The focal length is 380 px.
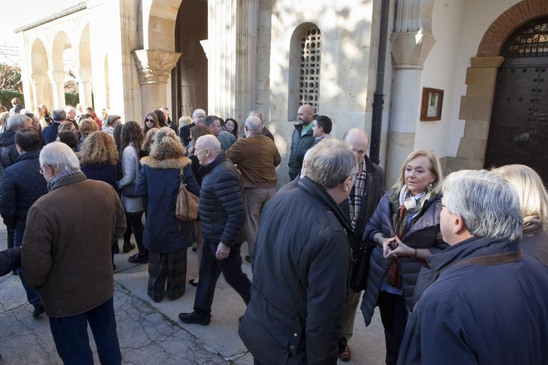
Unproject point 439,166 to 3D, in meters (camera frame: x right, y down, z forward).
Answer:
(1.09, -0.10, 2.49)

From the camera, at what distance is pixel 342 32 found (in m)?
5.41

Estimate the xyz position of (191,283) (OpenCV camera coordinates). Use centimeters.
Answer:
(-92, 113, 420)

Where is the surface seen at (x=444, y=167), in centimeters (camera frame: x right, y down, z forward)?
(323, -28, 712)

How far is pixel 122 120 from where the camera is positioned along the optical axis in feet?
31.0

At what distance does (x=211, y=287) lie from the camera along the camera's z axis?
3.36m

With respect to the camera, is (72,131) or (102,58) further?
(102,58)

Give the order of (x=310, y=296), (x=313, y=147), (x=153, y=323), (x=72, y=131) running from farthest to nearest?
(x=72, y=131), (x=153, y=323), (x=313, y=147), (x=310, y=296)

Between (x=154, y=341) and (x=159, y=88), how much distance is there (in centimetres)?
768

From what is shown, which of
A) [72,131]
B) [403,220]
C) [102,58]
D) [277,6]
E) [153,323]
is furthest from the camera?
[102,58]

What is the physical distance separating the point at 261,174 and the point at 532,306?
3553 mm

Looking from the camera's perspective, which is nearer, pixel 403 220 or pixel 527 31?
pixel 403 220

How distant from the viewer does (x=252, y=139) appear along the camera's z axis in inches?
176

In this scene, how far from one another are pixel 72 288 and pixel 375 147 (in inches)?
176

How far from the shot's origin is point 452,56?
657 cm

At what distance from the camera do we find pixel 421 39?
523 centimetres

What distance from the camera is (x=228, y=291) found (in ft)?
13.3

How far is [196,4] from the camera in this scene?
12.2 metres

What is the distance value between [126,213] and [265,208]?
3.09 m

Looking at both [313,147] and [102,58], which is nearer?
[313,147]

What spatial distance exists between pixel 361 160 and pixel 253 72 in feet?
13.8

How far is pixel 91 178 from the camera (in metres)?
4.03

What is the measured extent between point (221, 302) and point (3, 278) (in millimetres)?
2617
